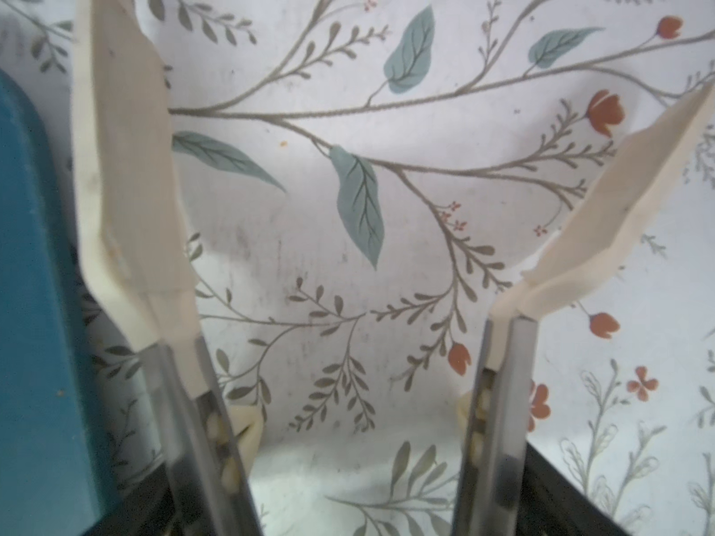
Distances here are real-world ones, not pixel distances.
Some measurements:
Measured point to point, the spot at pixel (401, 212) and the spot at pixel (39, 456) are 131 mm apart.
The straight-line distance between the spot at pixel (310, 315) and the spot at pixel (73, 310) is 70 mm.
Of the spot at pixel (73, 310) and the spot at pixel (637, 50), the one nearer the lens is the spot at pixel (73, 310).
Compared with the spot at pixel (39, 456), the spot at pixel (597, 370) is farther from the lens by 23 mm.
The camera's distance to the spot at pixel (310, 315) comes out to 102 mm.
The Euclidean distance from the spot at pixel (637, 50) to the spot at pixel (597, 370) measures 116 mm.
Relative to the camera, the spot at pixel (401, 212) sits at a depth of 105 mm.
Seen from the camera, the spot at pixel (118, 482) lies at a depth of 95 mm.
